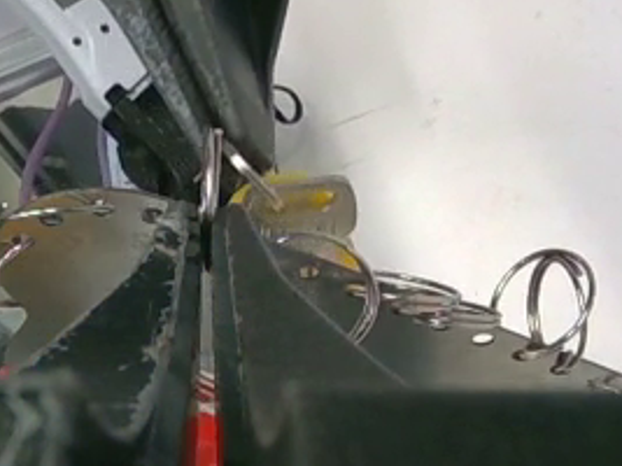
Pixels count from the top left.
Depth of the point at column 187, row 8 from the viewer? 171 millimetres
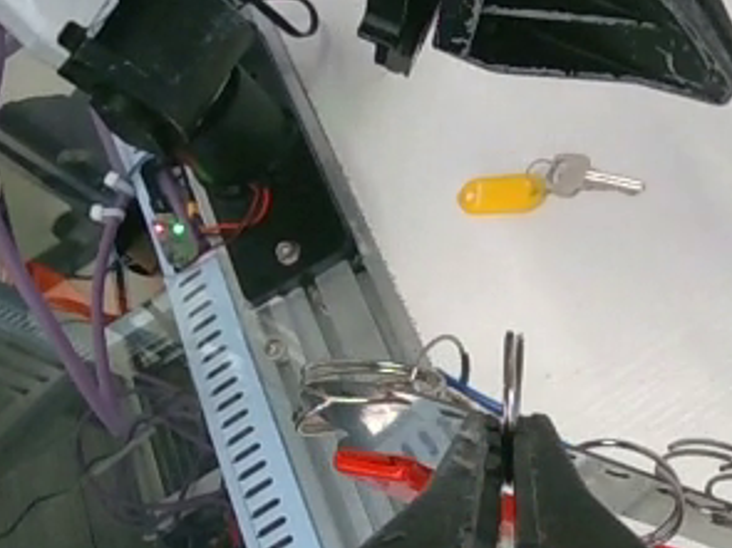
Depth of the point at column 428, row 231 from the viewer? 528 millimetres
